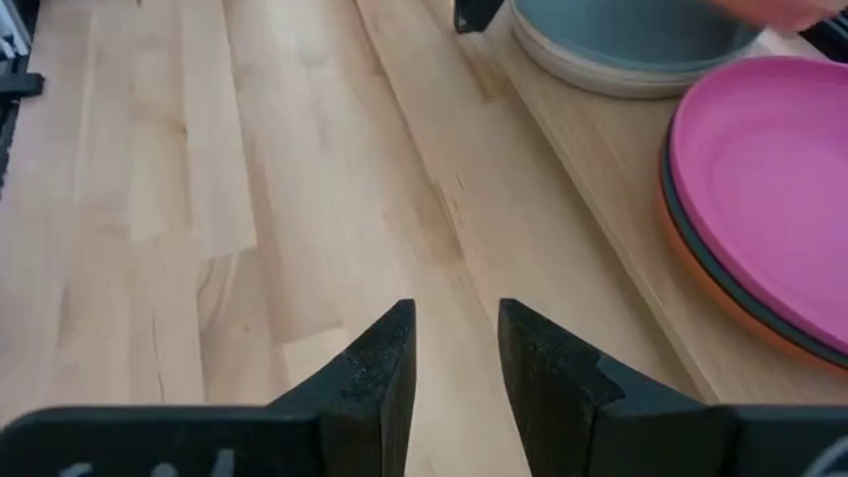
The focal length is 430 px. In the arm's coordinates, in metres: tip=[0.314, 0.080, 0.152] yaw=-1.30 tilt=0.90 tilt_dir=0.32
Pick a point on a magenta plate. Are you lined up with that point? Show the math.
Magenta plate: at (761, 118)
Spot straight below the gripper: (457, 418)
Error right in the picture: about 0.195 m
Error up in the picture: about 0.163 m
Picture right, in the arm's axes = (cos(yaw), sin(yaw)) = (cos(-1.30), sin(-1.30)) = (0.267, -0.964)
Picture up, in the arm's axes = (-sin(yaw), cos(yaw)) = (0.964, 0.267)
Move = error right * picture right + error up * picture up = 0.195 * (0.267, -0.964) + 0.163 * (0.964, 0.267) = (0.209, -0.144) m
Target = tip + move = (0.314, 0.080) + (0.209, -0.144) = (0.523, -0.064) m
Length of the move = sqrt(0.209^2 + (-0.144)^2) = 0.254 m
Lined up (within 0.02 m)? 0.254 >= 0.02, so no
